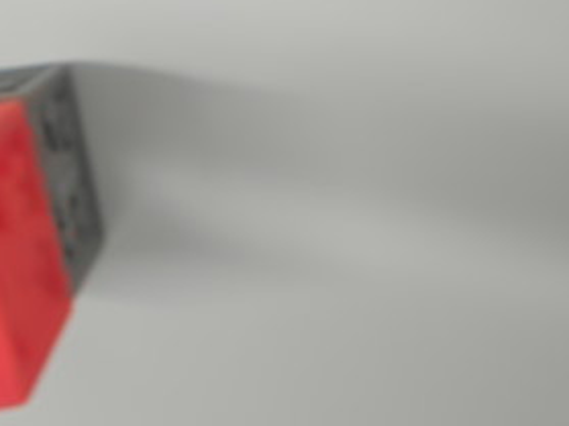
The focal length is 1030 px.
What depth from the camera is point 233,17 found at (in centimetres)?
28.9

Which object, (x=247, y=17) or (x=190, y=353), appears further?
(x=190, y=353)

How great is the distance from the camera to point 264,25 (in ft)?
0.950

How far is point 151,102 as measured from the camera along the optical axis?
295mm

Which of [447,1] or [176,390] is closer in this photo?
[447,1]

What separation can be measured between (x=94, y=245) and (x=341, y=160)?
0.074m

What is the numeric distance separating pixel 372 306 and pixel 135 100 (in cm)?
9.2

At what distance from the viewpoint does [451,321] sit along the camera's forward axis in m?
0.310

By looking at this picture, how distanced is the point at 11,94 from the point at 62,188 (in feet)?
0.086

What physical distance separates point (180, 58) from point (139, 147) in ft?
0.092

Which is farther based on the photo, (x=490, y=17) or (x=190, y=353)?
(x=190, y=353)

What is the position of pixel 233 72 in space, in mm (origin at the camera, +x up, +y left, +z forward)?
(39, 14, 292)

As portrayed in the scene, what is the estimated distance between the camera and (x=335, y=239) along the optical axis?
30.4cm

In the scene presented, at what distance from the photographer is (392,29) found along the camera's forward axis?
289mm

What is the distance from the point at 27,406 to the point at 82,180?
0.078m

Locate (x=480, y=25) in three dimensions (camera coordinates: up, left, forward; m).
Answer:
(0.052, -0.054, 0.289)

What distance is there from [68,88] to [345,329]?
107 mm

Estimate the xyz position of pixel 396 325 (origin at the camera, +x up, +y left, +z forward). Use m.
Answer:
(-0.034, -0.034, 0.310)

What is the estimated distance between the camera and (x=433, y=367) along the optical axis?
31.3 centimetres

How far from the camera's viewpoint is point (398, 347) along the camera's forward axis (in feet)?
1.023

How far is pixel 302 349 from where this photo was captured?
312mm
